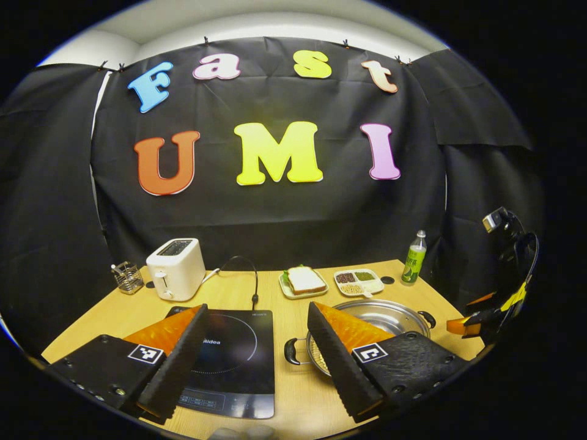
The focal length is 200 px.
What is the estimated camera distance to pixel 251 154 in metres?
0.693

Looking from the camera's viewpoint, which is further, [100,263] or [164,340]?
[100,263]

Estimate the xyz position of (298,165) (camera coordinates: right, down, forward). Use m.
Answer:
(0.025, -0.240, 0.733)

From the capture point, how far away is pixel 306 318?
0.449 m

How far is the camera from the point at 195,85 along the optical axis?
0.565 metres

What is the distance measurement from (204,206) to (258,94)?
0.574 meters

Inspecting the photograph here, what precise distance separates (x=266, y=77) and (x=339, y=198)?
668 mm

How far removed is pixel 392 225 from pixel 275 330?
2.383 feet

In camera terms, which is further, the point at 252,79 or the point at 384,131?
the point at 384,131

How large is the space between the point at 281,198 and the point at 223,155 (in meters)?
0.296

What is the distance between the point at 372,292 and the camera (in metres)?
0.514

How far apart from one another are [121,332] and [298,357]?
0.442 meters

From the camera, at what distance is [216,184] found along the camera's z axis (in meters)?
0.695

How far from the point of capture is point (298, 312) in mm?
474

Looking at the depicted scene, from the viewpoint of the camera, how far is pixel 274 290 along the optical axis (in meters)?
0.580

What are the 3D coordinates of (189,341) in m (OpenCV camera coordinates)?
(-0.058, 0.083, 0.082)

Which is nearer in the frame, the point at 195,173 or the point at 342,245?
the point at 195,173

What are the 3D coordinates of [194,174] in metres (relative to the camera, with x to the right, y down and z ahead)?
(-0.376, -0.205, 0.669)

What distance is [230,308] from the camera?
471 millimetres

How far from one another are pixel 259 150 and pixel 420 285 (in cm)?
80.4

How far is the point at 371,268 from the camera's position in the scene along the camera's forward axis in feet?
2.233
